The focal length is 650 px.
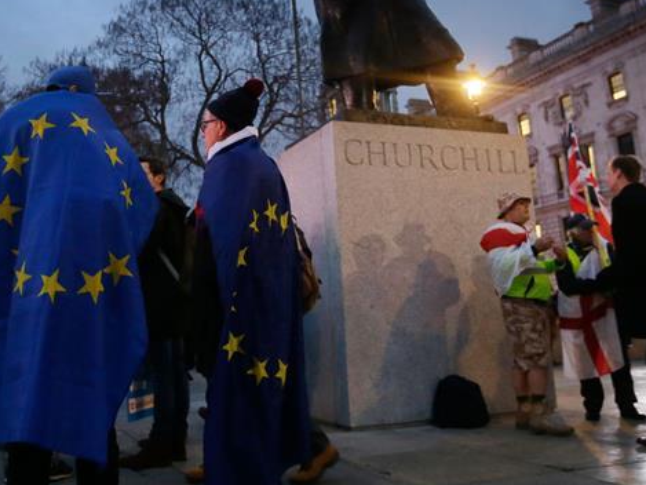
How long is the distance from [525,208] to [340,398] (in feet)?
6.83

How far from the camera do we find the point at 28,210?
233 cm

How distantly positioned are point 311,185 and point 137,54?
18.7 m

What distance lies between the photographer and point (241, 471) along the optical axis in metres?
2.79

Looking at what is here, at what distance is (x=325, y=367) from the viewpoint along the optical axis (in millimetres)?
5357

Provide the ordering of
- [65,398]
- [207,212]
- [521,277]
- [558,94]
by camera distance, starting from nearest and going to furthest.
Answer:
[65,398] < [207,212] < [521,277] < [558,94]

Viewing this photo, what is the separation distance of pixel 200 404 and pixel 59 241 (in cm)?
516

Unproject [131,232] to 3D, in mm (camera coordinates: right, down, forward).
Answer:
(-767, -42, 2546)

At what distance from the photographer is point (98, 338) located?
2.29 m

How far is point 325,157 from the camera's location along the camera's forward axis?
5376 millimetres

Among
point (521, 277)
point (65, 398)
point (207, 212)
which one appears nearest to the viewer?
point (65, 398)

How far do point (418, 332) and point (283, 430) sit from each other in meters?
2.51

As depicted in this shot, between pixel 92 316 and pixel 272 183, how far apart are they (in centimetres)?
119

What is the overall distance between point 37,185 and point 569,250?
5009mm

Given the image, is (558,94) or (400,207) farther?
(558,94)

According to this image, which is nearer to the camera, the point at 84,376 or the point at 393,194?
the point at 84,376

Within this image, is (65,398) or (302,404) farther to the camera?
(302,404)

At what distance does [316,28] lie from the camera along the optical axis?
25.2 metres

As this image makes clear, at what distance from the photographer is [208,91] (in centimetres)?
2271

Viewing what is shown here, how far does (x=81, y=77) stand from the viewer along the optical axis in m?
2.73

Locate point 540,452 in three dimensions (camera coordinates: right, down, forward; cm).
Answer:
(132, 128, 433)

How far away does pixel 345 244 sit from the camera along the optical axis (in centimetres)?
519

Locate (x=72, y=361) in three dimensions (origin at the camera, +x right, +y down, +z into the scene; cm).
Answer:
(-88, 42, 222)
